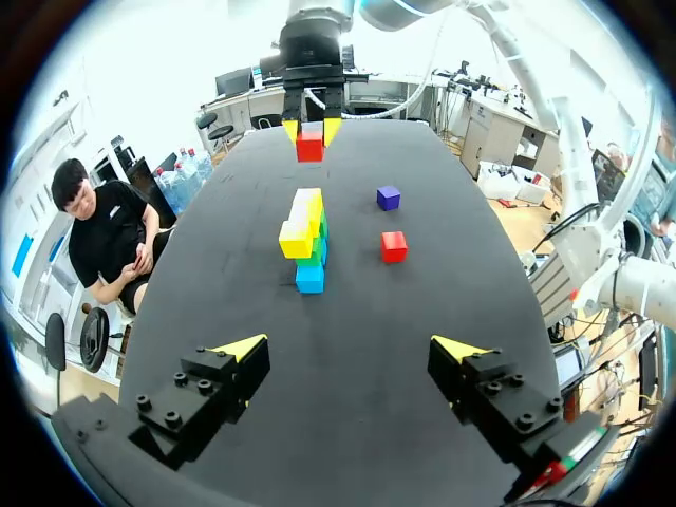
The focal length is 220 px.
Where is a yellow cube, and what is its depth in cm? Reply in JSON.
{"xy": [294, 235], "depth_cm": 23.0}
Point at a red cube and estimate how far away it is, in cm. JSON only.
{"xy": [393, 242], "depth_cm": 29.5}
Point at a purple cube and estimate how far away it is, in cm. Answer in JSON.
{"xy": [388, 194], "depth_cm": 35.9}
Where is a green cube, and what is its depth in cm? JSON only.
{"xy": [315, 259], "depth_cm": 26.4}
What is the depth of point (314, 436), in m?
0.18
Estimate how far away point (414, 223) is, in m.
0.36
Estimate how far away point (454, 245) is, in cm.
32.8
